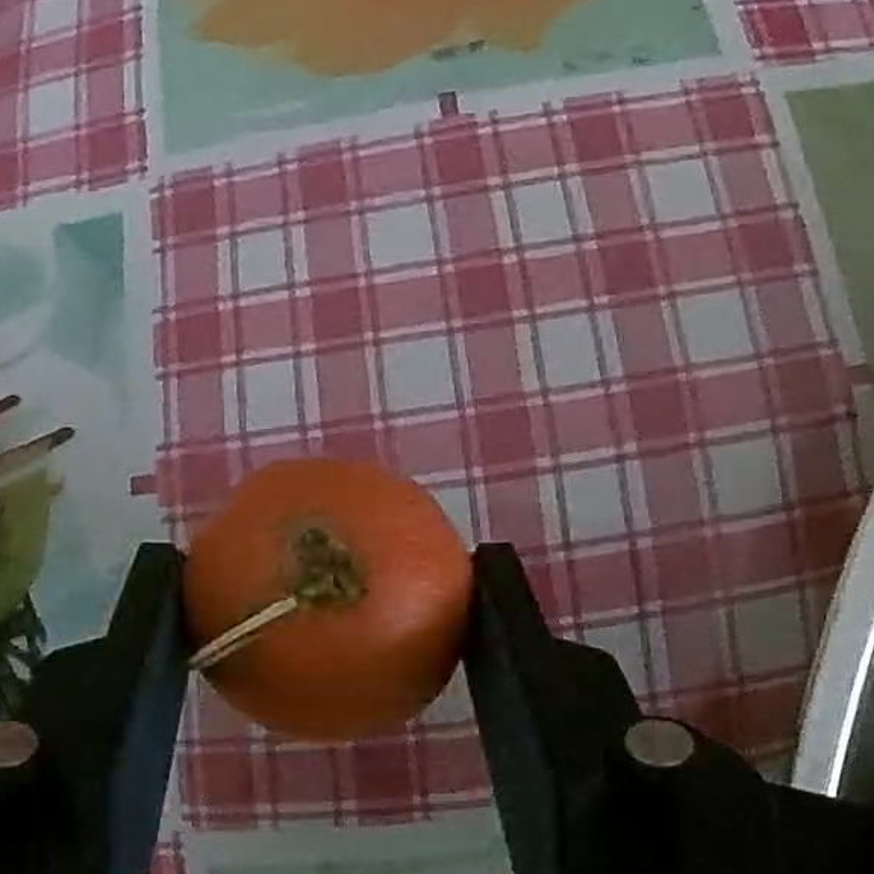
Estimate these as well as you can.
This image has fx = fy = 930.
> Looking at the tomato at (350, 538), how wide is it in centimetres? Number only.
3.3
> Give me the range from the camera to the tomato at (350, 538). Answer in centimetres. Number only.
10.4
